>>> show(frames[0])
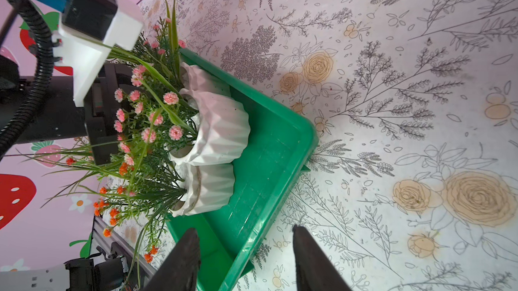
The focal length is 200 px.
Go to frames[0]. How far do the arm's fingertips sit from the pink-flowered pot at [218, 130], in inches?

5.5 inches

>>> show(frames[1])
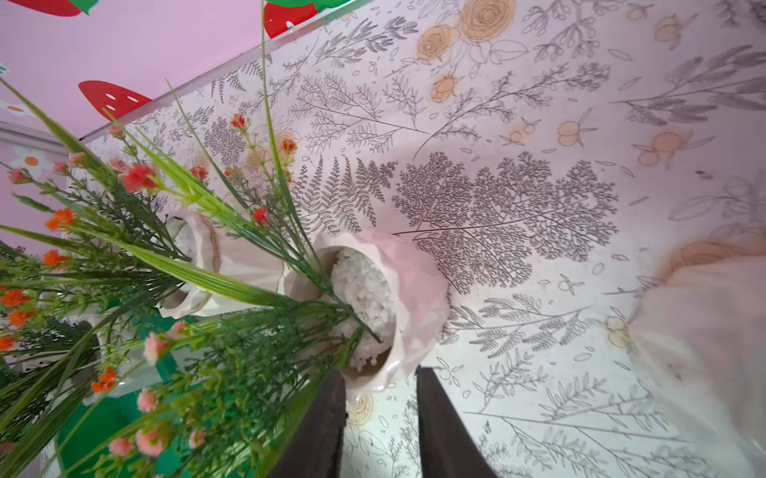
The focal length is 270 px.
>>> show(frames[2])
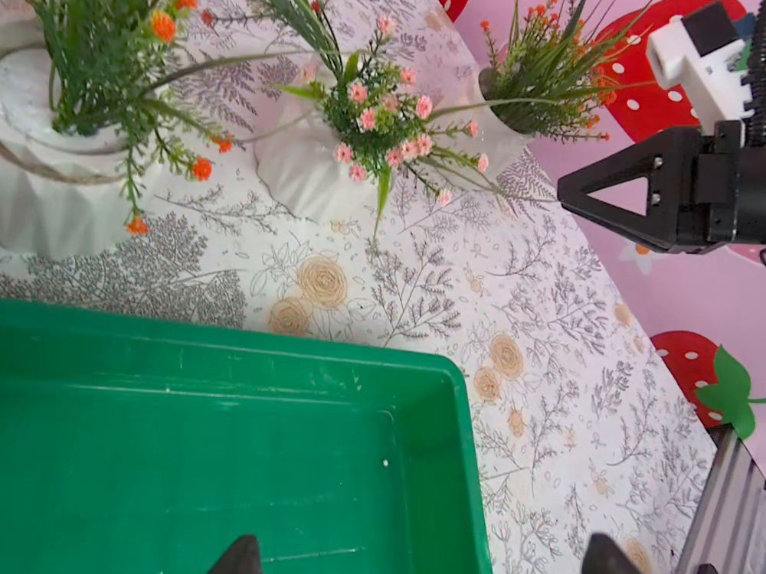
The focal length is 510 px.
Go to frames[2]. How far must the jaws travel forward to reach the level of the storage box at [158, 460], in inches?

5.0 inches

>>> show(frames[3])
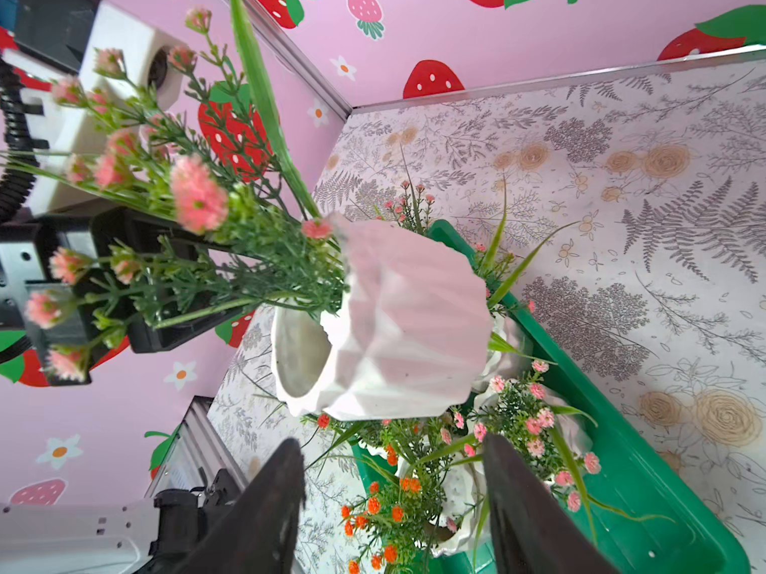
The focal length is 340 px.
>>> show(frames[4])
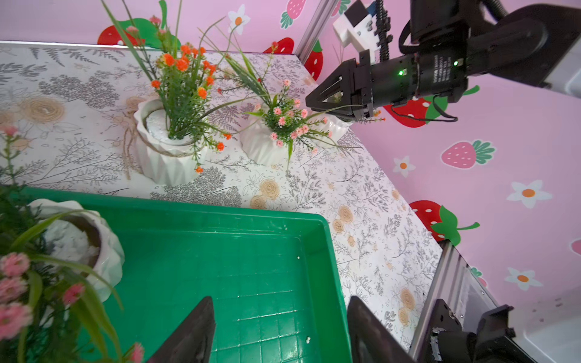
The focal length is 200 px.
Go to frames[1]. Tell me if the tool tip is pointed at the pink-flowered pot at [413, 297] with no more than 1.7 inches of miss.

Yep

